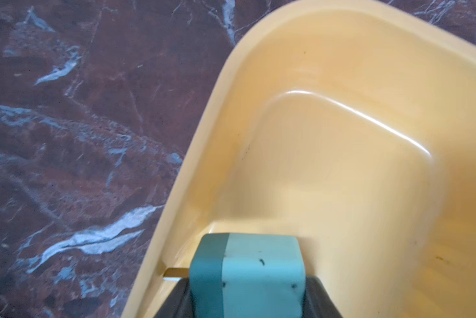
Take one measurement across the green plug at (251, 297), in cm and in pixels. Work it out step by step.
Real size ≈ 4.3 cm
Opposite edges: (191, 296), (303, 298)
Size in the image = √((303 − 191)² + (298 − 296)²) = 112 px
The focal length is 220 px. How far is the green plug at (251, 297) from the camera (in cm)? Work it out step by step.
Distance = focal length × real size ÷ size in the image = 220 × 4.3 ÷ 112 = 8.4 cm
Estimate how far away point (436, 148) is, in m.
0.138
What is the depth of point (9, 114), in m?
0.151
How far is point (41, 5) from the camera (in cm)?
14.9
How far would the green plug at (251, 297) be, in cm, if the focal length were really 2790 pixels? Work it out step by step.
Distance = focal length × real size ÷ size in the image = 2790 × 4.3 ÷ 112 = 107.1 cm
